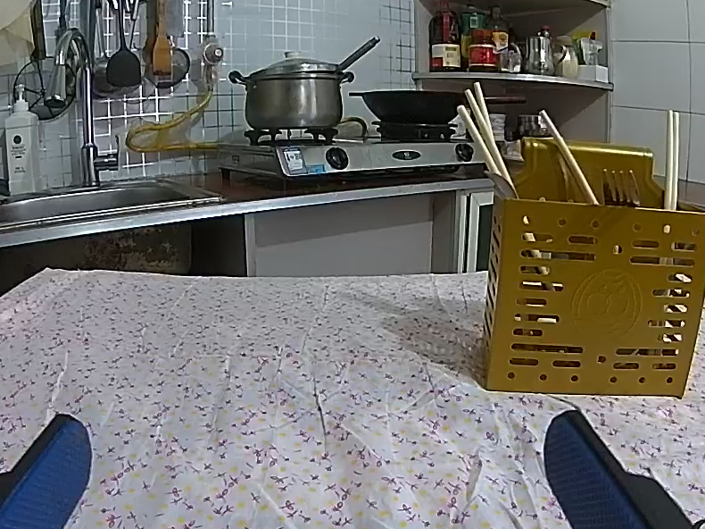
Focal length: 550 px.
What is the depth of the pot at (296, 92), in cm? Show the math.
True span ≈ 18.1 cm
Opposite edges: (303, 58), (319, 129)
Apparent span = √((319 - 303)² + (129 - 58)²) = 73 px
Depth = focal length × true span / apparent span = 550 × 18.1 / 73 = 136.4 cm
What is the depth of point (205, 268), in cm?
122.3
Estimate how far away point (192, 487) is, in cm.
25.8
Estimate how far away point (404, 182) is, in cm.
131.5
